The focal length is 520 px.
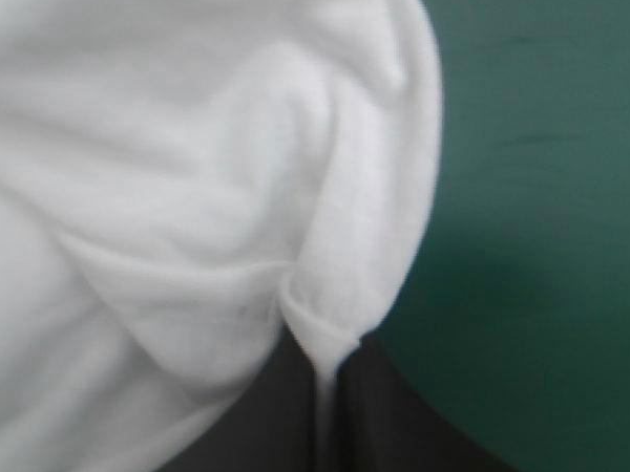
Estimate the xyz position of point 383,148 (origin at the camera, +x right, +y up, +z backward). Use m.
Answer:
(0.015, 0.019, -0.110)

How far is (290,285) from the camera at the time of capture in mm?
114

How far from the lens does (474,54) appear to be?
0.107 m

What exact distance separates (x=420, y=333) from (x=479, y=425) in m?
0.030

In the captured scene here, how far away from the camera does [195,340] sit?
11.6cm

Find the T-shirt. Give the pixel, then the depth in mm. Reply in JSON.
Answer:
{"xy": [192, 197], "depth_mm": 108}

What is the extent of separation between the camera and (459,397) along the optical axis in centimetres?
13.3

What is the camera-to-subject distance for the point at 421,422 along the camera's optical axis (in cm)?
7.6

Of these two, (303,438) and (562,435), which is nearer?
(303,438)

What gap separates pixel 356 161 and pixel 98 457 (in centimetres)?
9.2

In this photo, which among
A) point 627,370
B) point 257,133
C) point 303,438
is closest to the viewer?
point 303,438

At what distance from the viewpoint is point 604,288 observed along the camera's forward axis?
0.124 metres

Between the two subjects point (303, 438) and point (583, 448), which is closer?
point (303, 438)

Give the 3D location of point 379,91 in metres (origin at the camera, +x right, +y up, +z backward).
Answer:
(0.013, 0.030, -0.107)

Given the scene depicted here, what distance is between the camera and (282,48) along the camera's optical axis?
10.4 centimetres

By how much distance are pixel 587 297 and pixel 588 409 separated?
3.1 cm

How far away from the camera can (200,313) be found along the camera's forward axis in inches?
4.50

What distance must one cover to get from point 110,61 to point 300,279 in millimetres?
59
